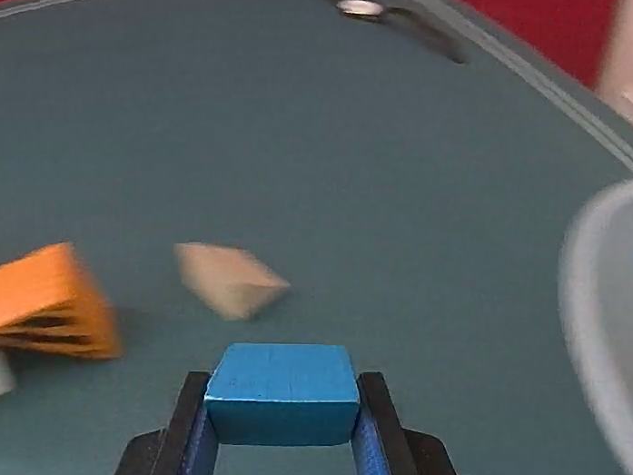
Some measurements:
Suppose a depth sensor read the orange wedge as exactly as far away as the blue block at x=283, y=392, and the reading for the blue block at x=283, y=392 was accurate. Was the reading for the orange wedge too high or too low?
too low
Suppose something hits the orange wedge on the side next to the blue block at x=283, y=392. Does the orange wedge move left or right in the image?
left
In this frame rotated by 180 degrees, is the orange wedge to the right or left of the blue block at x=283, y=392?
right
